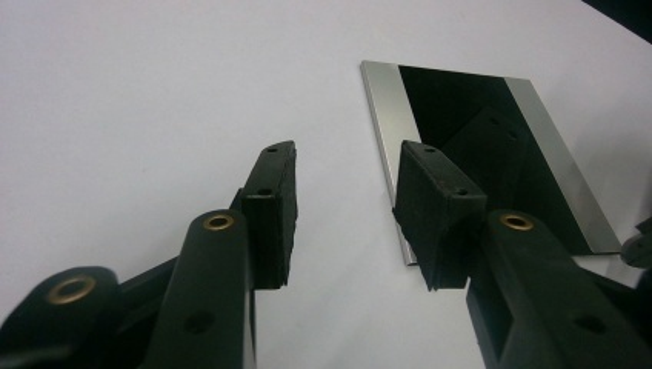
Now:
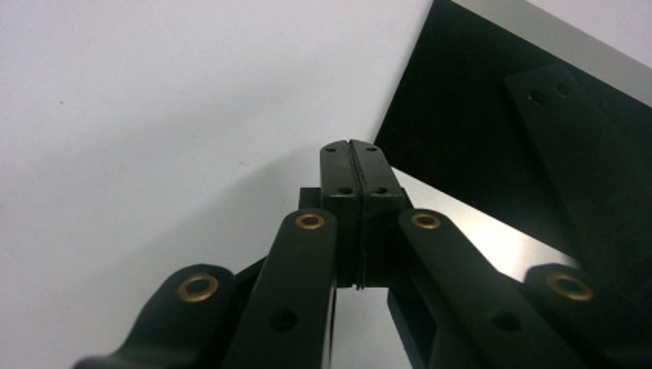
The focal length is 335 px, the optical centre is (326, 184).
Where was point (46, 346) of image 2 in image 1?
out of view
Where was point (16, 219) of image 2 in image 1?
out of view
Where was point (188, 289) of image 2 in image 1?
on the gripper
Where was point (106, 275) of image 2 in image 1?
out of view
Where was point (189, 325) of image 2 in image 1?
on the gripper
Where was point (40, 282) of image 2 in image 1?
out of view
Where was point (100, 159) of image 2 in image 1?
out of view
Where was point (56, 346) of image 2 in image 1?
out of view
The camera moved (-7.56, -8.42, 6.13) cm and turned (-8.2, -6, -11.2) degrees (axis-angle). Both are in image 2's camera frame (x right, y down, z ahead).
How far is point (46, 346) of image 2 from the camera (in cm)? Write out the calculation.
Match in image 1: out of view, so can't triangulate
Estimated depth ≈ 9.5 cm
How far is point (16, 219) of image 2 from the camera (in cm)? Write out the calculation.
Match in image 1: out of view, so can't triangulate
Estimated depth ≈ 10.3 cm
